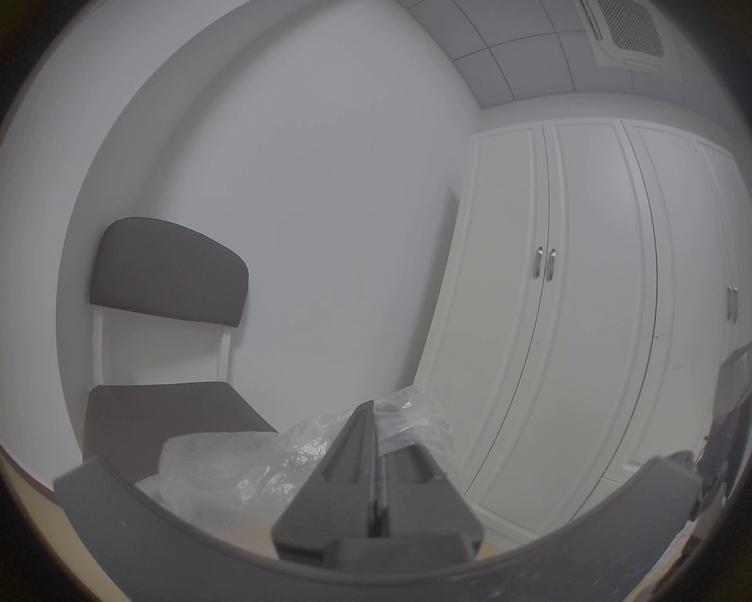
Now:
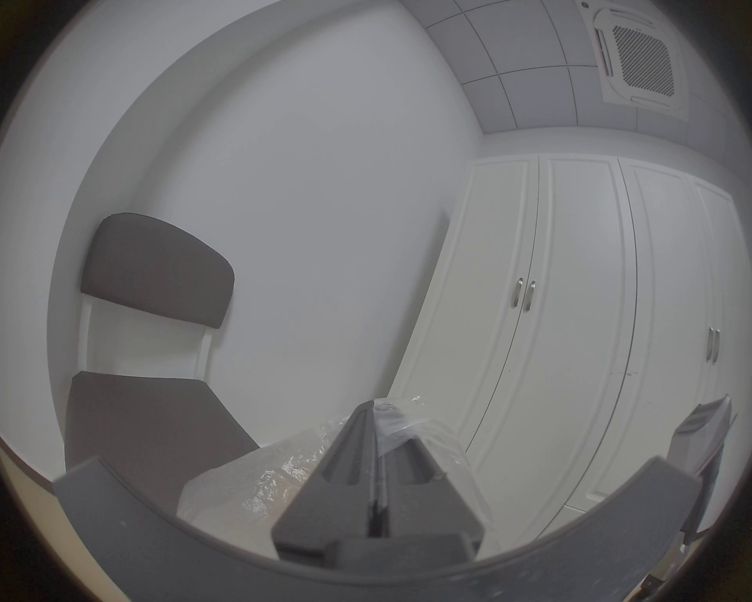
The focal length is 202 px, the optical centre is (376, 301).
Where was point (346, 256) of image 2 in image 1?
[358, 242]
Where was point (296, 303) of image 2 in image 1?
[313, 294]
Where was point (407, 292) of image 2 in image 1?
[423, 274]
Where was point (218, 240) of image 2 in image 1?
[228, 237]
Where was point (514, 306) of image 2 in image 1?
[536, 276]
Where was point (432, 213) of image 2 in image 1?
[440, 192]
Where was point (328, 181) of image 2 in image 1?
[333, 168]
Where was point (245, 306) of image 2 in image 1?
[262, 301]
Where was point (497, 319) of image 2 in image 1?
[520, 291]
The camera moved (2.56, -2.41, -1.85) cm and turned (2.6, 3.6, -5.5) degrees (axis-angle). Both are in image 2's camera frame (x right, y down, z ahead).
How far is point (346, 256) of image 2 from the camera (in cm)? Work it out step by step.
Match in image 1: (358, 242)
Lens distortion: small
Corrected for the turn = (358, 242) rotated by (-2.6, -3.6, 5.5) degrees = (351, 249)
Shift in y = 249 - 256 = -7 px, too small to triangulate
Depth ≈ 80.3 cm
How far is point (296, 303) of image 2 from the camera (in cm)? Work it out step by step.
Match in image 1: (313, 294)
Lens distortion: small
Corrected for the turn = (313, 294) rotated by (-2.6, -3.6, 5.5) degrees = (299, 296)
Shift in y = 296 - 303 = -7 px, too small to triangulate
Depth ≈ 69.7 cm
